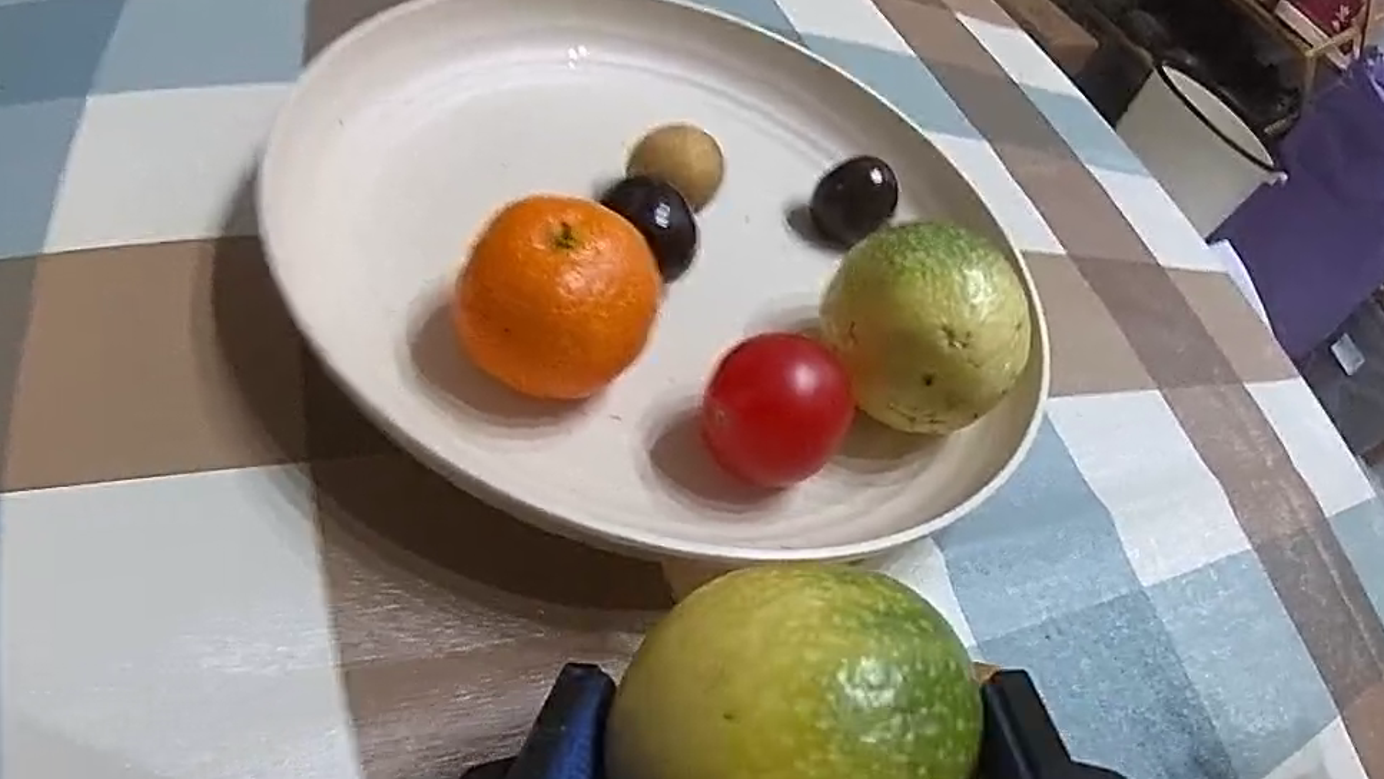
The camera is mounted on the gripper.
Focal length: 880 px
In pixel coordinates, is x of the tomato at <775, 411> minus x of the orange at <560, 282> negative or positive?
positive
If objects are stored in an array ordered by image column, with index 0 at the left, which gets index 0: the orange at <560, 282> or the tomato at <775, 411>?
the orange
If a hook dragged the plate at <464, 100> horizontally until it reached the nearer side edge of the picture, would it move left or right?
left
